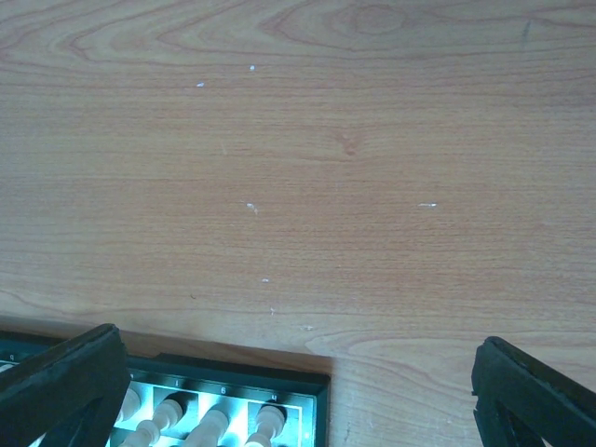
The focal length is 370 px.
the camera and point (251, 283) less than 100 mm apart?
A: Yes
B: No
B
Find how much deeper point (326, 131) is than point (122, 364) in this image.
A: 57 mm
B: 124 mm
B
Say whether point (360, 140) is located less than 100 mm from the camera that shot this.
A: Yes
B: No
B
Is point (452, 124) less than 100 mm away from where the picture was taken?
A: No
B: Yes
A
